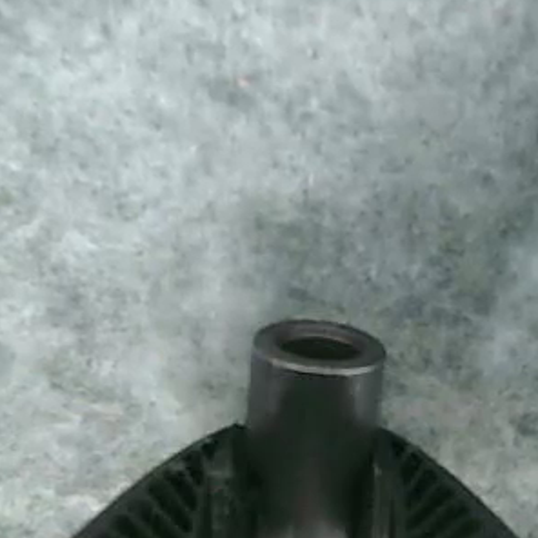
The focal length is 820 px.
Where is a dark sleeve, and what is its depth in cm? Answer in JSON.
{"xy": [311, 388], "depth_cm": 10.8}
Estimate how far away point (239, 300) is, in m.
0.125
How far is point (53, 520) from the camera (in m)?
0.135
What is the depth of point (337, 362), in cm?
11.0
